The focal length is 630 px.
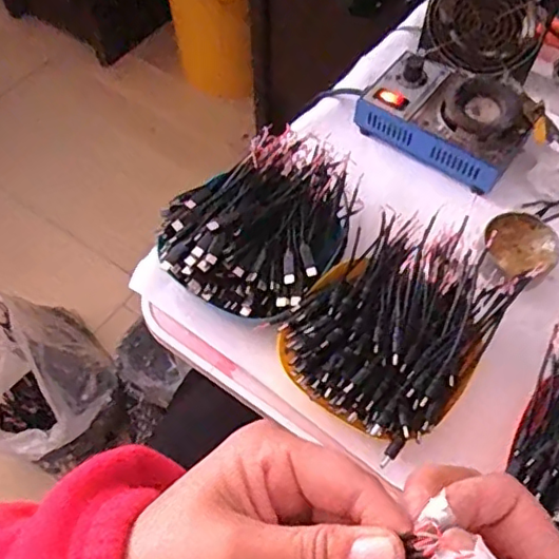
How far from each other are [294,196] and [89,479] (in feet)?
1.04

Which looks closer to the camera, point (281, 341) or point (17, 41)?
point (281, 341)

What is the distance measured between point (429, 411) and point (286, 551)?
246mm

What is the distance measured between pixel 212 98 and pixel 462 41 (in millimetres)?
901

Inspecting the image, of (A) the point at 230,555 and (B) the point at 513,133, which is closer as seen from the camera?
(A) the point at 230,555

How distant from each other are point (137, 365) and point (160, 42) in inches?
33.16

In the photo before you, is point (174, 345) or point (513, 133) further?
point (513, 133)

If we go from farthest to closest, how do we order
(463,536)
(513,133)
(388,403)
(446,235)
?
(513,133) > (446,235) > (388,403) > (463,536)

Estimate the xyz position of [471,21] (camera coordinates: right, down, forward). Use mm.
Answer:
(197, -264, 659)

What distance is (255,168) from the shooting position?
1.754 ft

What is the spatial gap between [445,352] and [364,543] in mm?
262

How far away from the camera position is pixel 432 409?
0.44 metres

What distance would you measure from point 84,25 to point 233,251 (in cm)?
117.0

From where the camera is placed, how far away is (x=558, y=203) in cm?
58.0

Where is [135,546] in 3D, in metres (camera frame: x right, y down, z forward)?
(-0.054, 0.100, 0.232)

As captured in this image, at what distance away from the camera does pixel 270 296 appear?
49.1 cm

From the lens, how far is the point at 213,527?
22.3 centimetres

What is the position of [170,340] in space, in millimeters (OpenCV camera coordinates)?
(-91, 51, 524)

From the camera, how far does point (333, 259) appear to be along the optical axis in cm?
52.4

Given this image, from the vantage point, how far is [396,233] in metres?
0.53

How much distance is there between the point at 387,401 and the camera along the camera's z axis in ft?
1.44

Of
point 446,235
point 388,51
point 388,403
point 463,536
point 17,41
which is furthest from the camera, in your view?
point 17,41

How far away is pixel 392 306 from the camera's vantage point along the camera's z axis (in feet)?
1.54
